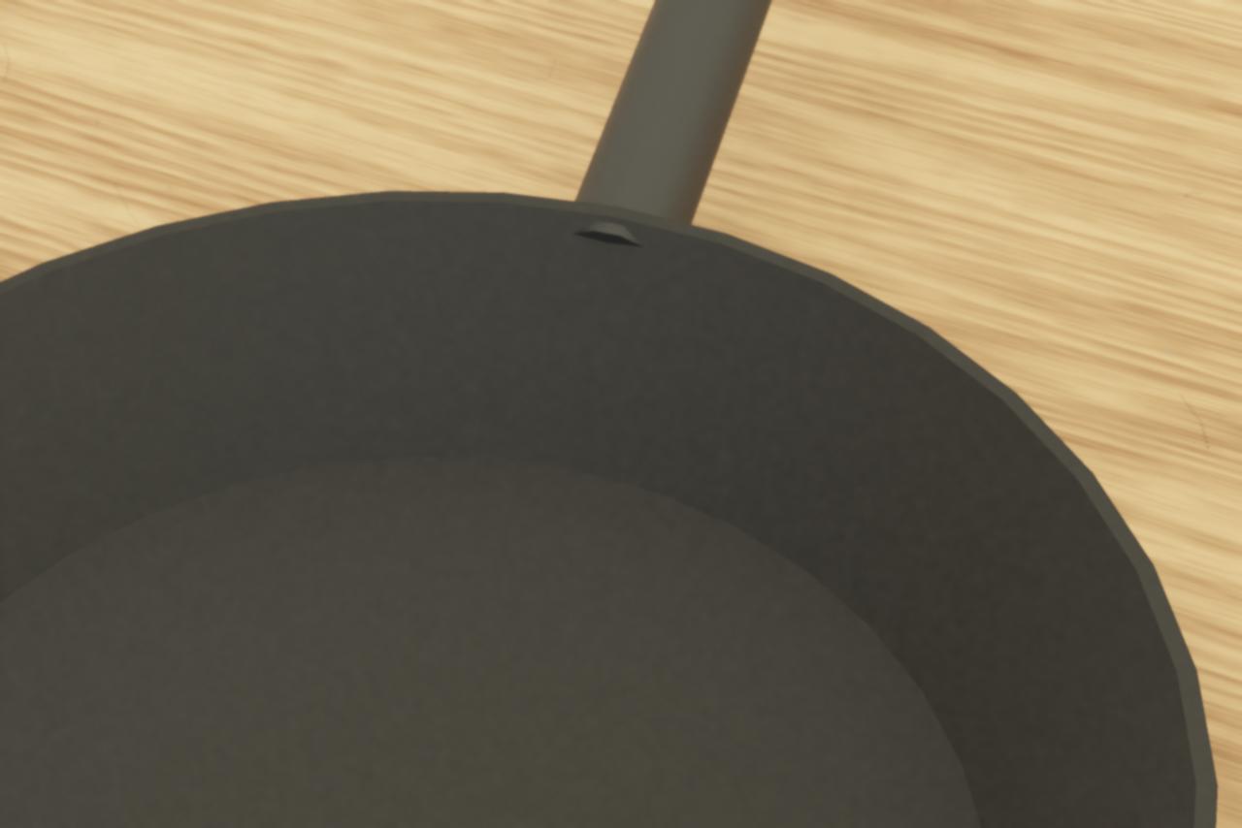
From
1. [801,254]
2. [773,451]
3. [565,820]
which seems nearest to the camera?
[565,820]

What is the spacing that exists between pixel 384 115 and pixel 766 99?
0.084 m

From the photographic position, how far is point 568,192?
1.651ft

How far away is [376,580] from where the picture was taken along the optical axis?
1.376 feet

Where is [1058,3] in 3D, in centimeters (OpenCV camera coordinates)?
(10.1, -9.4, 55.1)

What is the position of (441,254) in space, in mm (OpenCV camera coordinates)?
(-32, -29, 432)

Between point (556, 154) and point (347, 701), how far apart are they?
156 millimetres

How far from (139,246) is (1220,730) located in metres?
0.204

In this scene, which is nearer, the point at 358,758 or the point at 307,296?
the point at 358,758

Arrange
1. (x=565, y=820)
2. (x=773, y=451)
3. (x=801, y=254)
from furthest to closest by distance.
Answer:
(x=801, y=254) > (x=773, y=451) > (x=565, y=820)

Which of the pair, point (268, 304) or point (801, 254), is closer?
point (268, 304)

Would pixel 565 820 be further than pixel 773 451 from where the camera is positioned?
No

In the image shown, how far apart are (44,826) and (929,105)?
0.825 feet

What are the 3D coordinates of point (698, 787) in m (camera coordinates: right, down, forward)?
(0.012, 0.060, 0.386)

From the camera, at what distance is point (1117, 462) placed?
444 millimetres

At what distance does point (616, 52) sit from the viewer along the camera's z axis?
21.22 inches

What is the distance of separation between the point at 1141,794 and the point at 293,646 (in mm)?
146

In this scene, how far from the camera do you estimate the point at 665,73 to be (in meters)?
0.447

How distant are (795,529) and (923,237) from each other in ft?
0.315

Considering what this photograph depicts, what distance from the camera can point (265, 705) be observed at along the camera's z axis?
0.400 m

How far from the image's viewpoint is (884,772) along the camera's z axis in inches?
15.28

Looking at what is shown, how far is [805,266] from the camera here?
41.6 centimetres

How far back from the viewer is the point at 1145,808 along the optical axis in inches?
13.53
